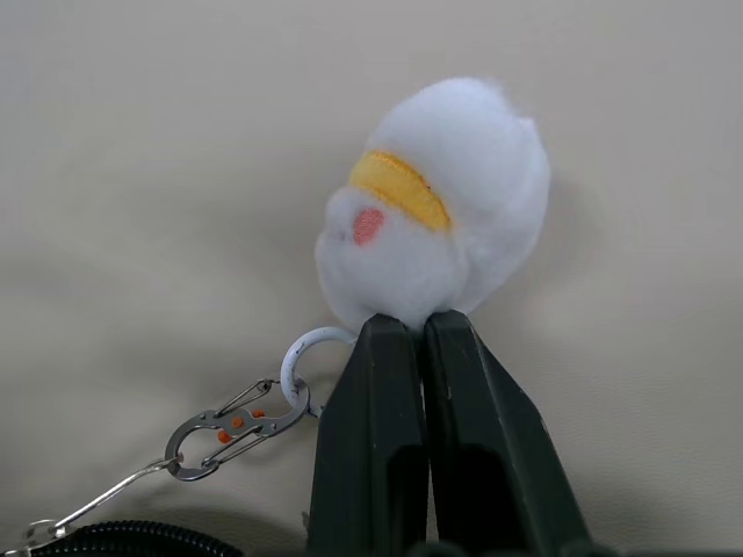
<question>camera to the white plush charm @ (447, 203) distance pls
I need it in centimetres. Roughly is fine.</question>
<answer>Close to 9 cm.</answer>
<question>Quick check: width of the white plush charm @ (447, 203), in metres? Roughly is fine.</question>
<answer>That'd be about 0.04 m.</answer>
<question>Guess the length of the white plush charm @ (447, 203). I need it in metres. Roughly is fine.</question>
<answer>It's 0.06 m long.</answer>
